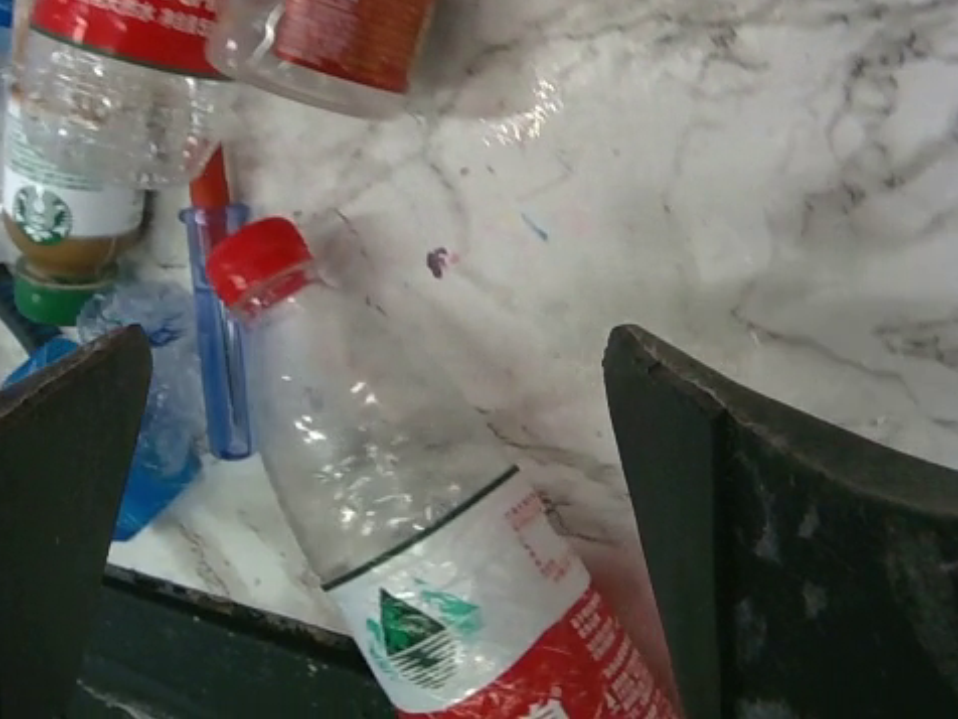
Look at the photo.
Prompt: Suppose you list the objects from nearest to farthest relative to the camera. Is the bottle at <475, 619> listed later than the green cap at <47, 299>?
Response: no

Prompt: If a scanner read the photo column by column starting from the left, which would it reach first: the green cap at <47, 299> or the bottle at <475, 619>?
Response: the green cap

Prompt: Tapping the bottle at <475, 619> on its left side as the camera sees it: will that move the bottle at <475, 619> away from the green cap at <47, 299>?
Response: yes

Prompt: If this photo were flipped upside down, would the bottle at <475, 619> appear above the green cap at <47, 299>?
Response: yes

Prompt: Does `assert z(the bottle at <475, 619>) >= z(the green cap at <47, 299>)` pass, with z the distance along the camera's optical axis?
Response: no

